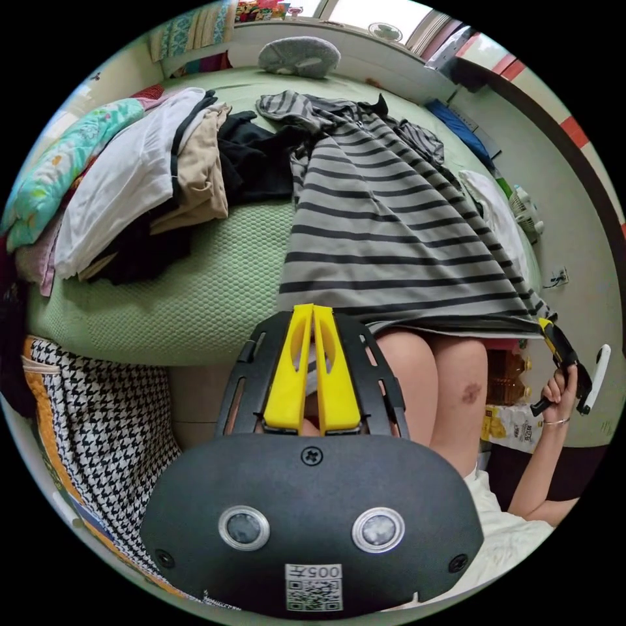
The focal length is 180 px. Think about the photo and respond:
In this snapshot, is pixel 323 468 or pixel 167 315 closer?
pixel 323 468

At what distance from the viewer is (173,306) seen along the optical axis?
19.5 cm

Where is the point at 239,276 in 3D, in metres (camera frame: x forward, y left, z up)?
(0.220, 0.097, 0.053)

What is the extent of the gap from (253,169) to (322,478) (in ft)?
1.083

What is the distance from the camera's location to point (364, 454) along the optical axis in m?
0.046

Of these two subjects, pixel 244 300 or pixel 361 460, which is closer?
pixel 361 460

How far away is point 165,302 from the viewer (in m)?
0.192

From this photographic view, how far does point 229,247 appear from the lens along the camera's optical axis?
218 millimetres

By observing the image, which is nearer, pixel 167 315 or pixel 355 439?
pixel 355 439

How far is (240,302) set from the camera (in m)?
0.220

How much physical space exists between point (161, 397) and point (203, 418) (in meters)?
0.198

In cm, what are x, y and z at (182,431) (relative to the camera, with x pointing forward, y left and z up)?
(53.5, 53.8, -46.4)

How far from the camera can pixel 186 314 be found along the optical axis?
0.660ft

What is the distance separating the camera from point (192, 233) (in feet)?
0.666

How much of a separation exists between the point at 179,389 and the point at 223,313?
1.985 ft

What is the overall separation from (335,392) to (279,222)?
0.241m

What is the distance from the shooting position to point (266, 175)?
0.223 meters

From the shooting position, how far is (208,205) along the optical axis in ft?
0.555

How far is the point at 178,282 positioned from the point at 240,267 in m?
0.087

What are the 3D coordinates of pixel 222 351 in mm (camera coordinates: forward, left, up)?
(234, 129, -47)

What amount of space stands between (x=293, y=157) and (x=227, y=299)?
0.244 m
